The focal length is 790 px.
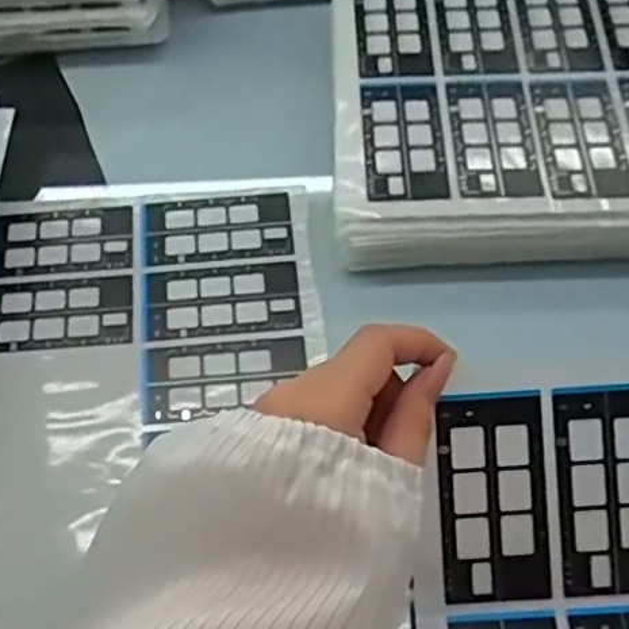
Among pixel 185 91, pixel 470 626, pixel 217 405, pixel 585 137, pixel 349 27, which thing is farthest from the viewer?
pixel 185 91

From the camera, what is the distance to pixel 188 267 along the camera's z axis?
46.3 centimetres

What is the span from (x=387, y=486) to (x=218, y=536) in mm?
68

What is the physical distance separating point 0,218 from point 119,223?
0.074 metres

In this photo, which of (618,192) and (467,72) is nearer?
(618,192)

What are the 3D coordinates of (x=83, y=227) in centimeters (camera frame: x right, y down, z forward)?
(-14.1, -5.1, 47.8)

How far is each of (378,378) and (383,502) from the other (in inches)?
1.92

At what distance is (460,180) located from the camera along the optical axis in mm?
455

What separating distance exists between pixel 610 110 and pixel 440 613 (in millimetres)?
310

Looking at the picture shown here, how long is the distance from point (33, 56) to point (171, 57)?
9.6cm

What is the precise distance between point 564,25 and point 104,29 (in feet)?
0.969

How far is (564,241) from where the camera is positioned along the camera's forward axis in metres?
0.451

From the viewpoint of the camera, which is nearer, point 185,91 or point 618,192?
point 618,192

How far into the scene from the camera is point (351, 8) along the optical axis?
0.534 m

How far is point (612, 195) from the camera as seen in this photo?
0.451 metres

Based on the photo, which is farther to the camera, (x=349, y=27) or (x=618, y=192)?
(x=349, y=27)

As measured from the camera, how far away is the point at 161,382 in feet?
1.385

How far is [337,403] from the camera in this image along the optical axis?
289mm

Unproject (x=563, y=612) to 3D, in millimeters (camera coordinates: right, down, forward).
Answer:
(106, 128, 330)

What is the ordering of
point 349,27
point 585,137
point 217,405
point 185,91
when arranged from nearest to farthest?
1. point 217,405
2. point 585,137
3. point 349,27
4. point 185,91

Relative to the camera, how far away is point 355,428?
0.949 ft

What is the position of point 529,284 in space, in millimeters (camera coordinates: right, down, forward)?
(121, -15, 459)

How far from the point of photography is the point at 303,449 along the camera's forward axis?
10.92 inches
